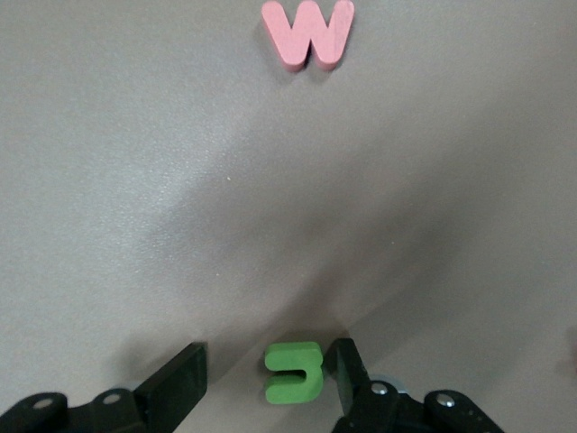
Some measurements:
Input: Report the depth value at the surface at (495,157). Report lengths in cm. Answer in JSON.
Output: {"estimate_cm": 15.2}
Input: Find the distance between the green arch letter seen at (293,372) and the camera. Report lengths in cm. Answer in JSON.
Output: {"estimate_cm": 15.1}
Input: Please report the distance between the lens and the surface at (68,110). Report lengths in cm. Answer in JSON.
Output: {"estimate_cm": 13.6}
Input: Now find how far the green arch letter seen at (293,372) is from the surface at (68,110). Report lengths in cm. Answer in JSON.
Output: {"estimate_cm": 14.1}
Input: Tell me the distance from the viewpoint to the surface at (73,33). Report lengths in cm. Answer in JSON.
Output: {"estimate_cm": 13.4}
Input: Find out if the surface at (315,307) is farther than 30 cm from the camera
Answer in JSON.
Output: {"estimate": false}
